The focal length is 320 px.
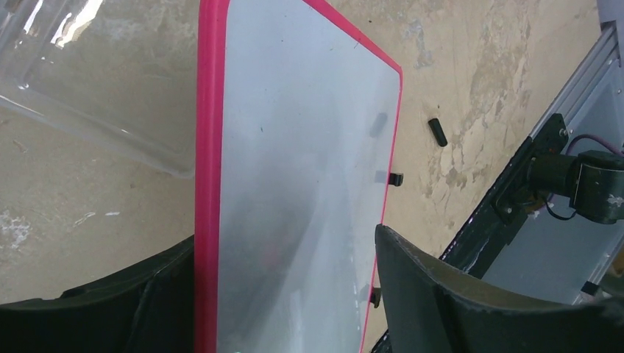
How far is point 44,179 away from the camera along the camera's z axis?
0.22m

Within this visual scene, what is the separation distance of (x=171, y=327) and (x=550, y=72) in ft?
2.03

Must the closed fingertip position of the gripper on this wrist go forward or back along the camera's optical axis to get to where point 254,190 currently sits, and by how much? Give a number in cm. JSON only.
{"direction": "back", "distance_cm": 3.7}

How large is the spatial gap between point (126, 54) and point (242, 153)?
190 millimetres

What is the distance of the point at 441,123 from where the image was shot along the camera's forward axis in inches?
15.94

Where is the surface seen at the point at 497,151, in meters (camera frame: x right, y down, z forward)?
(0.277, -0.042, 0.480)

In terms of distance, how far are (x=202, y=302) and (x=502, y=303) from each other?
0.08 metres

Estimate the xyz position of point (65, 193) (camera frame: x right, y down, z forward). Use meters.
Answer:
(-0.186, 0.011, 0.231)

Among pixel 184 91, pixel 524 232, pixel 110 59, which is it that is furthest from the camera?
pixel 524 232

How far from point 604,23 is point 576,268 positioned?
0.52 m

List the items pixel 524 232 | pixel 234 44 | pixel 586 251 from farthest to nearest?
pixel 586 251, pixel 524 232, pixel 234 44

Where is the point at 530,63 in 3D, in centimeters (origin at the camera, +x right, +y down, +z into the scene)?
(31.9, -17.3, 46.8)

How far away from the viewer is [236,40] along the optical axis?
0.09m

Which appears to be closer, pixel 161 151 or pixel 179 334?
pixel 179 334

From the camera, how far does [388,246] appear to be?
12.4 cm

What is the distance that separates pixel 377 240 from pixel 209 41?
0.11m

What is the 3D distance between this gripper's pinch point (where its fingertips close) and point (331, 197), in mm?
33

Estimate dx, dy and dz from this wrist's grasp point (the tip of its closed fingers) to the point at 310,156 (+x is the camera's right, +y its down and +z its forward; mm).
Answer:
(5, -35, -3)

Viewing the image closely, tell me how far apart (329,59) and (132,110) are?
0.17 meters

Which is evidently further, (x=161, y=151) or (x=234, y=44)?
(x=161, y=151)

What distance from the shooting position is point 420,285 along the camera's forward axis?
87mm

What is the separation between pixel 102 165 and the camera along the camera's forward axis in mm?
238

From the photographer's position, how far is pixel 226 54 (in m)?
0.09

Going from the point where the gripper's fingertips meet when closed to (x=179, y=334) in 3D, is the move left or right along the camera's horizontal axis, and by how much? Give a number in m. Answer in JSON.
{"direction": "left", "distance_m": 0.035}

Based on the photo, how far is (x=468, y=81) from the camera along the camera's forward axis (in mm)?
412

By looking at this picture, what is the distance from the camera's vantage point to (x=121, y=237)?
25.5cm

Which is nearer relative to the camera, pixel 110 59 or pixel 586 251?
pixel 110 59
